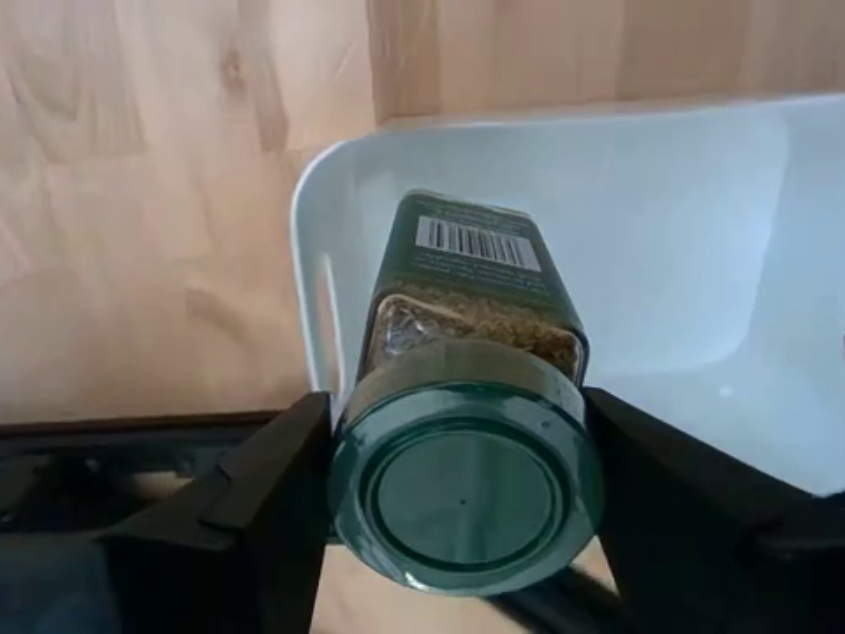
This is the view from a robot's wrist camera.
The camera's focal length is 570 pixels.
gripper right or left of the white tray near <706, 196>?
Left.
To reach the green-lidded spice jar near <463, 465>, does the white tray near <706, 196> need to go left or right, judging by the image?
Left.
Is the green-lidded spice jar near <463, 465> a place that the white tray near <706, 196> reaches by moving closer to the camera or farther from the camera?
Closer.
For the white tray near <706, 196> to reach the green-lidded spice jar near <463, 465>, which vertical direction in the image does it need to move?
Down.
